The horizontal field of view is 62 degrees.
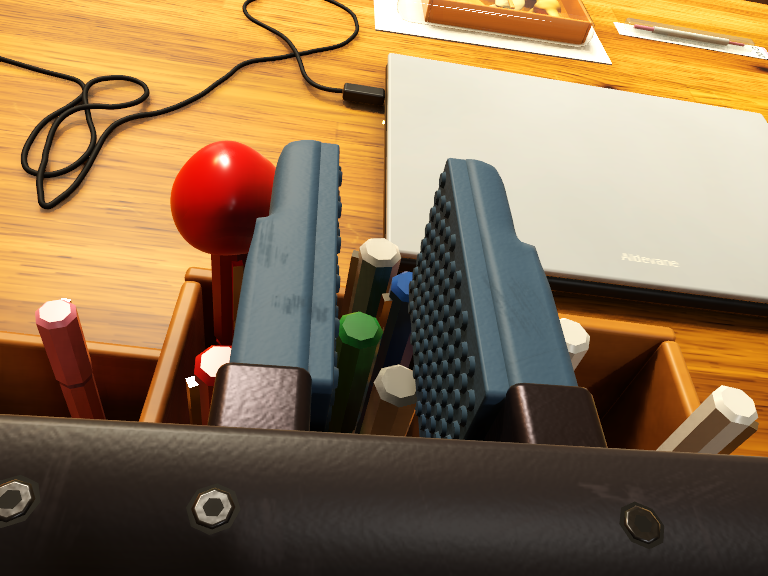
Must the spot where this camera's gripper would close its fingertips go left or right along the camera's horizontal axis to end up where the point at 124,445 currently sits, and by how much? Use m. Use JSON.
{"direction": "left", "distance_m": 0.024}

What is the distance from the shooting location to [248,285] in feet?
0.291

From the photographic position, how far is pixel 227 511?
6.0cm

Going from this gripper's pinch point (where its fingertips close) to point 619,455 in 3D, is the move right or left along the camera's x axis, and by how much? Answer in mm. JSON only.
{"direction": "right", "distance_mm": 27}

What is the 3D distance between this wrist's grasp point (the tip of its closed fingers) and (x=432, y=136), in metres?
0.304

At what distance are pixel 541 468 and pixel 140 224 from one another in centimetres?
32.3

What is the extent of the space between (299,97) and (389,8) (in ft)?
0.581

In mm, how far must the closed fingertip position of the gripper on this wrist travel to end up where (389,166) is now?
268

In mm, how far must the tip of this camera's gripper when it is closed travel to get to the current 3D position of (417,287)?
15

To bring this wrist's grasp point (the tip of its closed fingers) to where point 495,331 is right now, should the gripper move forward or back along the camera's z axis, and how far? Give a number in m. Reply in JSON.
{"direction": "back", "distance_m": 0.040}

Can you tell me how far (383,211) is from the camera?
0.381 metres

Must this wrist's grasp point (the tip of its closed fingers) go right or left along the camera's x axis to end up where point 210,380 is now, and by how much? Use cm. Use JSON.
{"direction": "left", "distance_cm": 3.4}

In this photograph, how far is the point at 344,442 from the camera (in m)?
0.067

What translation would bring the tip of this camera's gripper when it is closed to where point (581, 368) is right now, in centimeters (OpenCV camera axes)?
(7.0, 4.1, 9.4)

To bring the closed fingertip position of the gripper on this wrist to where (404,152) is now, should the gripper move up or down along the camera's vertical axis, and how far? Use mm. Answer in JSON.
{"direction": "up", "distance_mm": 72}

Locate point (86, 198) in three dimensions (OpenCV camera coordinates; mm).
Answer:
(-165, -50, 357)

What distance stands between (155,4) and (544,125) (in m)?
0.322

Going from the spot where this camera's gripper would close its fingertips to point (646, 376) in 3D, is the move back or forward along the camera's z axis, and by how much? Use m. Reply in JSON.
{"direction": "forward", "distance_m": 0.087}

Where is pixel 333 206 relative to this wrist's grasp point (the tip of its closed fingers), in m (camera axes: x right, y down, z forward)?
(-0.007, 0.000, -0.027)

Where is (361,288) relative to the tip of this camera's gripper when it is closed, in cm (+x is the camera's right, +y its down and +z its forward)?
(-0.5, 1.3, 3.9)
